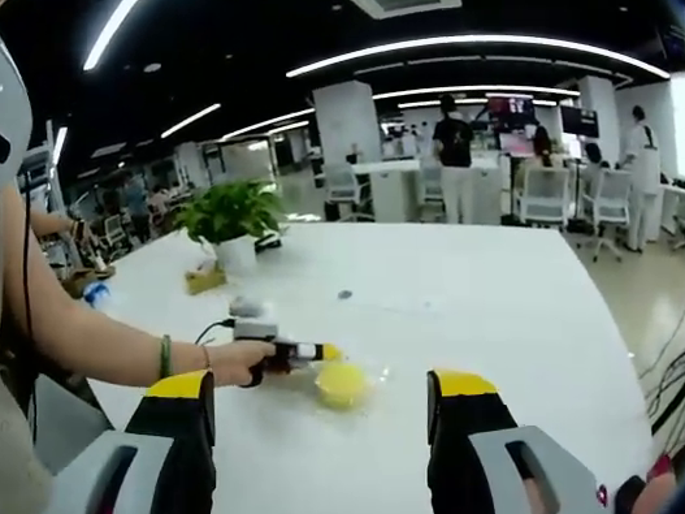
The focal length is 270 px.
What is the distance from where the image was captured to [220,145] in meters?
5.202

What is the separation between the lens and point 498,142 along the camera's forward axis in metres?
2.819

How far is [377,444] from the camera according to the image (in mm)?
315

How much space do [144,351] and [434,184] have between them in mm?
3196

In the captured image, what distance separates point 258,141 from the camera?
5.419 m

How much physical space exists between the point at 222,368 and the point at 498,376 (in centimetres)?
42.4

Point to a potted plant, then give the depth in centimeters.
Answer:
(225, 217), 80.5 centimeters

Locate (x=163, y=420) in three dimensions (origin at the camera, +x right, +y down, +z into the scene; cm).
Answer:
(-5.6, 5.4, 6.3)

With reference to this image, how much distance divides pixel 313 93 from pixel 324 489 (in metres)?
6.354

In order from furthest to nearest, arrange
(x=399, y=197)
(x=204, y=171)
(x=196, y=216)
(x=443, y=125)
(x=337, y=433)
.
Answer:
(x=204, y=171), (x=399, y=197), (x=443, y=125), (x=196, y=216), (x=337, y=433)

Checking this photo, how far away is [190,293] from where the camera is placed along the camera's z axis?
0.825 m

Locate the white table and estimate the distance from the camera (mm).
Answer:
(486, 299), 578 mm

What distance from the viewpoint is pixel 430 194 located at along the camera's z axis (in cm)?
310.0

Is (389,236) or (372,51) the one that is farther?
(372,51)

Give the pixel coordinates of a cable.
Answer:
(226,323)

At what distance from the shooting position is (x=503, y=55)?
3519 millimetres

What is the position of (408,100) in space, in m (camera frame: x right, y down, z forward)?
(1.605, -3.594, 5.526)

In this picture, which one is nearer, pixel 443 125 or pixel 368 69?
pixel 443 125

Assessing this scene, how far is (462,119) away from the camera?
2.410 metres

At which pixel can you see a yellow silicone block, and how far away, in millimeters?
[343,383], 389 millimeters

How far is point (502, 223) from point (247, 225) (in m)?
2.996
